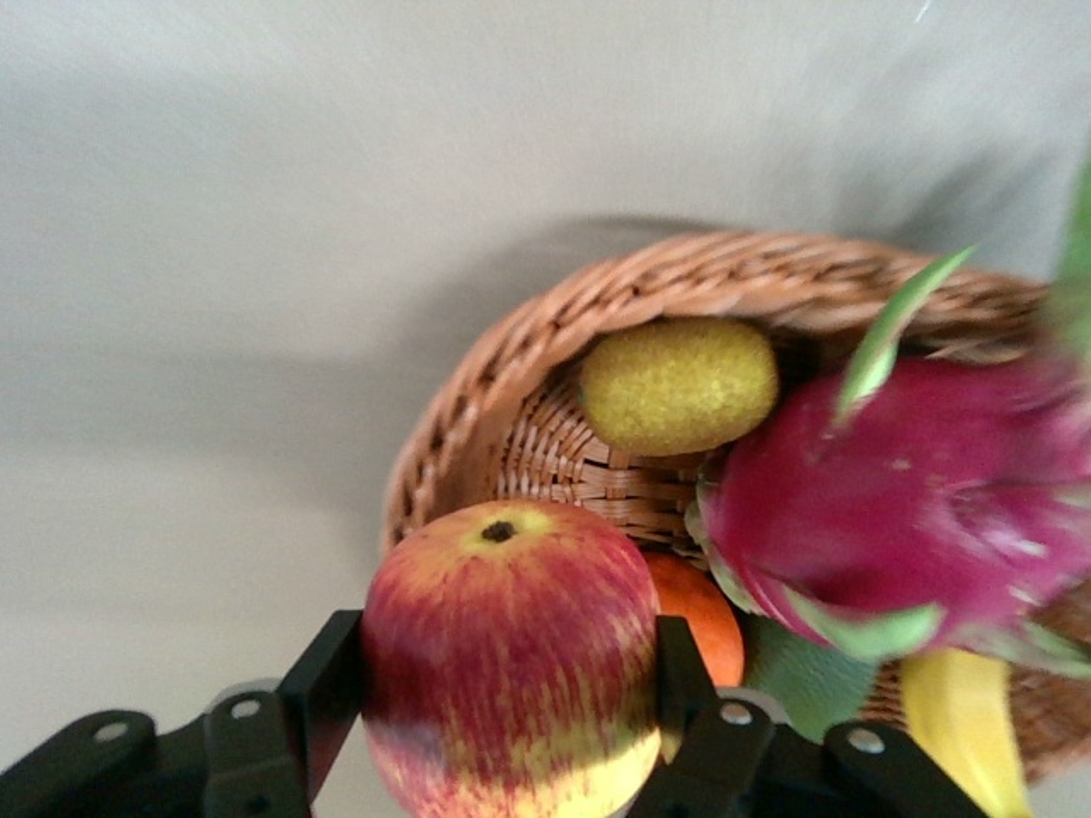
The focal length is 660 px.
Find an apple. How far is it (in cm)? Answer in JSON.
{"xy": [508, 617], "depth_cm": 12.7}
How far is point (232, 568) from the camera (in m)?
0.32
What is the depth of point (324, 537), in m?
0.31
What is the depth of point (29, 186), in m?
0.24
